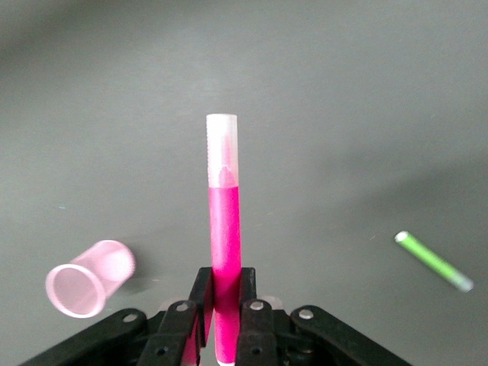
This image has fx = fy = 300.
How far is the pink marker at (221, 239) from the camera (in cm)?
14.5
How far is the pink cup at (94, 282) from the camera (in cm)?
46.7
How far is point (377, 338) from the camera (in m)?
0.49
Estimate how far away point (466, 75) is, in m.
0.38
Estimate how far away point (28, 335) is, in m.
0.60
